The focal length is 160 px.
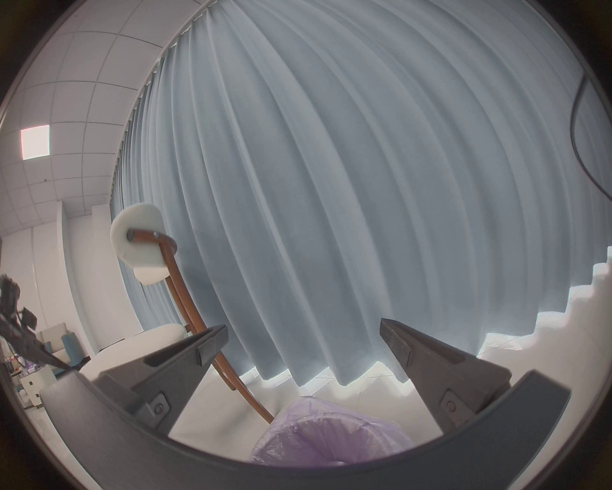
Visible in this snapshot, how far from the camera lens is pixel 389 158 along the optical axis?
1.190ft

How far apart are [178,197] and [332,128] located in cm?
75.5

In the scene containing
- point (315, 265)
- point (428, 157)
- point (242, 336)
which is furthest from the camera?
point (242, 336)

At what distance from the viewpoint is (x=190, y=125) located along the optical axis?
0.575 metres

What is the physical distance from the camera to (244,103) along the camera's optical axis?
411 mm

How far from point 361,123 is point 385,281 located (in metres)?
0.389

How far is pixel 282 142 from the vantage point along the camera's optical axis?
1.439ft

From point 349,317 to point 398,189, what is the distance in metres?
0.387

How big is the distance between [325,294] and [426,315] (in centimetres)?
30.4

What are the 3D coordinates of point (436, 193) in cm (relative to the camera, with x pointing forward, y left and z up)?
(30.1, -29.4, 11.5)

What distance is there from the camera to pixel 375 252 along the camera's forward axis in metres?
0.334

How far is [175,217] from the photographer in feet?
2.189

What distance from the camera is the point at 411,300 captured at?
1.212 feet

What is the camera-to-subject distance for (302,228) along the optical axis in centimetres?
44.7

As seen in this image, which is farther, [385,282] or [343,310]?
[343,310]

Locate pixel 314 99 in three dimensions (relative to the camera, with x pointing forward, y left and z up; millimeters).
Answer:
(329, -24, 361)

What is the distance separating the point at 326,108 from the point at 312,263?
402mm

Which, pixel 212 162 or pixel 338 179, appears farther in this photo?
pixel 212 162

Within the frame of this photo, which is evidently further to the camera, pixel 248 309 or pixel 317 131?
pixel 248 309

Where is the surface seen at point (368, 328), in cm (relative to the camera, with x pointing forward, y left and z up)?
(47.9, -20.2, -26.7)

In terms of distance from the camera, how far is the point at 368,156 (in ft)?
1.157

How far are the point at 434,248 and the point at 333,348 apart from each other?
396 mm

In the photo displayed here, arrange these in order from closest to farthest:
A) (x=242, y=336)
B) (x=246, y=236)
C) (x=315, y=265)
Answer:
(x=315, y=265), (x=246, y=236), (x=242, y=336)
